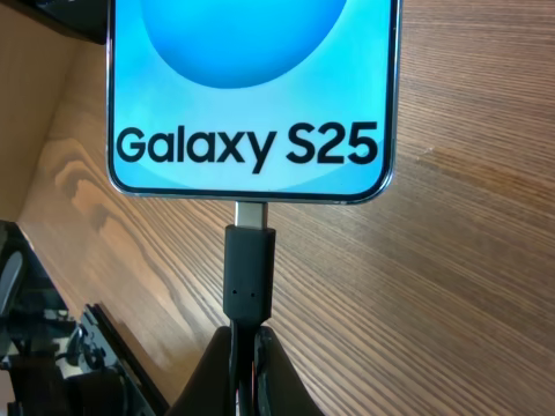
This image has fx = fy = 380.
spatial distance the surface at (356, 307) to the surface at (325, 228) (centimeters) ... 7
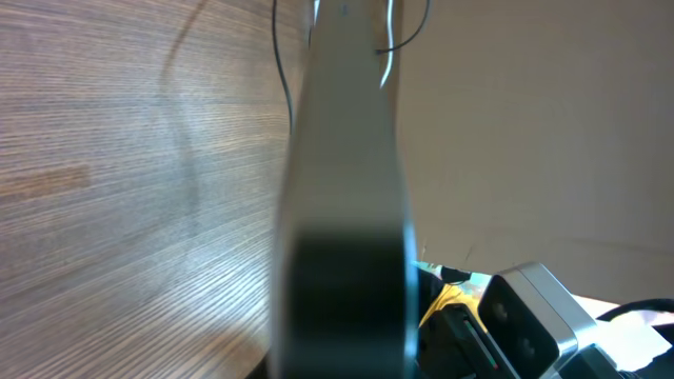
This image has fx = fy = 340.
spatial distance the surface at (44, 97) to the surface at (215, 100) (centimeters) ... 15
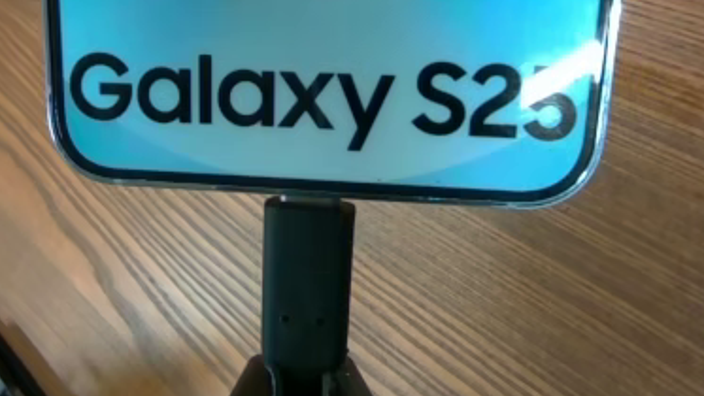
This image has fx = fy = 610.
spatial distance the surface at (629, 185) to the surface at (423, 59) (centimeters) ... 22
